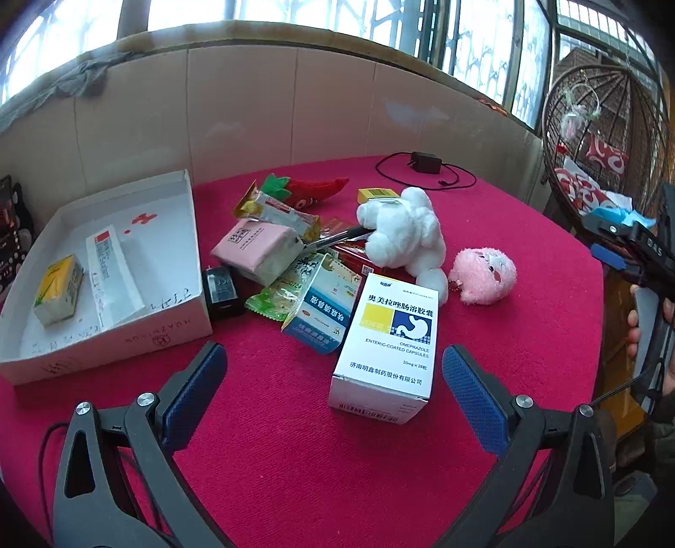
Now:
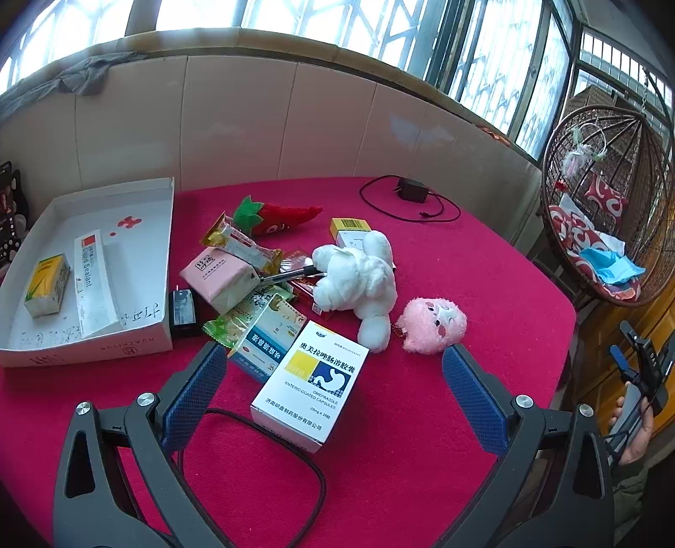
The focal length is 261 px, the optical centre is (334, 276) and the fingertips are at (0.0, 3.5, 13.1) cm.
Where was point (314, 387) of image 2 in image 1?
[399, 338]
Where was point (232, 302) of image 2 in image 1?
[277, 270]
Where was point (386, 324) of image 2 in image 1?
[443, 276]
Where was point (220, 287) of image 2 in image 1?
[263, 253]
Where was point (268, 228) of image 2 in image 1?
[297, 203]
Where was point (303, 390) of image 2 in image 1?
[389, 343]
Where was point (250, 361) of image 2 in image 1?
[312, 327]
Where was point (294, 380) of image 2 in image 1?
[375, 335]
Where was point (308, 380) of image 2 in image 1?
[389, 332]
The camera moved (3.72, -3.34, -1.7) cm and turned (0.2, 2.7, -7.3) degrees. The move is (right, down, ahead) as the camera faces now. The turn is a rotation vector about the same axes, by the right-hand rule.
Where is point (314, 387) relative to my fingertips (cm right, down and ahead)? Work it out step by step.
Same point in image 1: (399, 338)
Lens distortion: small
With the camera's turn undone = (399, 338) rotated by (-0.2, -2.7, 7.3) degrees = (378, 345)
Disparity in x = 378 - 314 = 64 px
Pixels from centre = 378 - 334 = 44 px
Depth = (focal length * move right - pixels from centre * move ahead) / disparity = (261 * 3.72 - 44 * (-1.7)) / 64 = (970.92 - (-74.8)) / 64 = 1045.72 / 64 = 16.3 cm
Right of the camera: about -1.3 cm
Down from the camera: about 7.5 cm
From the fingertips = (right, down, depth) - fingertips = (-1.3, 7.5, 16.3) - (0.0, 3.5, 13.1) = (-1.3, 4.0, 3.2) cm
Would closing now pinch that exact spot? no
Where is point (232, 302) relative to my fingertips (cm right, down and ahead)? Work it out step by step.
Same point in image 1: (277, 270)
Lens distortion: small
With the camera's turn undone = (277, 270) rotated by (-0.2, -2.7, 7.3) degrees = (265, 263)
Disparity in y = 263 - 302 = -39 px
Pixels from centre = 263 - 276 = -13 px
Depth = (focal length * move down - pixels from centre * move ahead) / disparity = (261 * (-3.34) - (-13) * (-1.7)) / (-39) = (-871.74 - 22.1) / (-39) = -893.84 / (-39) = 22.9 cm
Right of the camera: about -9.5 cm
Down from the camera: about 2.5 cm
From the fingertips = (right, down, depth) - fingertips = (-9.5, 2.5, 22.9) - (0.0, 3.5, 13.1) = (-9.5, -1.0, 9.8) cm
Would closing now pinch that exact spot? no
